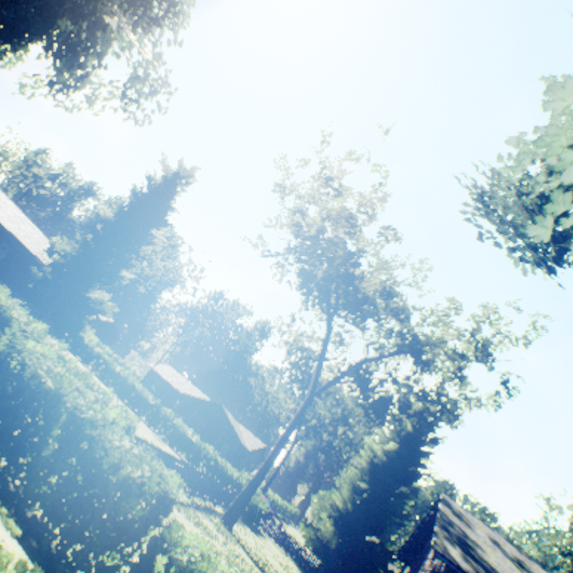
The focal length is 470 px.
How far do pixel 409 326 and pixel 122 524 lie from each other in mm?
26736

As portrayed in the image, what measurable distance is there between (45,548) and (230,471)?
110 feet

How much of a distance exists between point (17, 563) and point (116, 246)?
129 ft

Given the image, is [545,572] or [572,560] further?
[572,560]

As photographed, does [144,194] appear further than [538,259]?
Yes

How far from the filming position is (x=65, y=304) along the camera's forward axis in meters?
37.5

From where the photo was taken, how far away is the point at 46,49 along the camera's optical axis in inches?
752

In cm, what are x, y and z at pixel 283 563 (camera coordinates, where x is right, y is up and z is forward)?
(-56, -1706, 3109)

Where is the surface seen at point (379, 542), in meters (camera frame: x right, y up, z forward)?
(6.13, -18.01, 36.57)

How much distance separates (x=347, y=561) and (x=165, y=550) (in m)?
33.5

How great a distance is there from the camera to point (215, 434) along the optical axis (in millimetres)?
70013

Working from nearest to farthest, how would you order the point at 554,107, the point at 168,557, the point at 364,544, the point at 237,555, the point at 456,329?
the point at 168,557
the point at 554,107
the point at 237,555
the point at 456,329
the point at 364,544

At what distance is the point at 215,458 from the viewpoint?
1547 inches

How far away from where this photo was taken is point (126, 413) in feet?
50.9

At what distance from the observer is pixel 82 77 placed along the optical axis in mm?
16639

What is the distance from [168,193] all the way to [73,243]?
9.58 metres

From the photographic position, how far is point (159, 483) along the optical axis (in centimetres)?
825

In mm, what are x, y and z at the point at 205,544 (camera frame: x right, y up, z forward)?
(-1353, -4006, 7621)

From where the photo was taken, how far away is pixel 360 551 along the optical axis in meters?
34.1

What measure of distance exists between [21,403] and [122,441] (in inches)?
83.5

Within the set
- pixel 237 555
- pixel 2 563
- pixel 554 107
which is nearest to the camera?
pixel 2 563

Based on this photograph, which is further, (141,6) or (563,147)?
(141,6)

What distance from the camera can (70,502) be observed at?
7189mm
